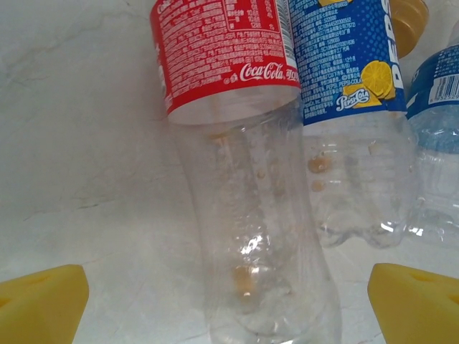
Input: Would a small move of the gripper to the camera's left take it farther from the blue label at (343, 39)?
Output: yes
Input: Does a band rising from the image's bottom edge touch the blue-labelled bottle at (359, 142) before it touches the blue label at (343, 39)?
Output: yes
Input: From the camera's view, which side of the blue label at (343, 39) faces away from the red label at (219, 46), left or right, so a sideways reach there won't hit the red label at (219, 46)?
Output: right
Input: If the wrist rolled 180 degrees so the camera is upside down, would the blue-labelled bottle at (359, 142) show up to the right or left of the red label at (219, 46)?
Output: left
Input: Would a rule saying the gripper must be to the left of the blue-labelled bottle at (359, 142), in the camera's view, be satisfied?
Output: yes
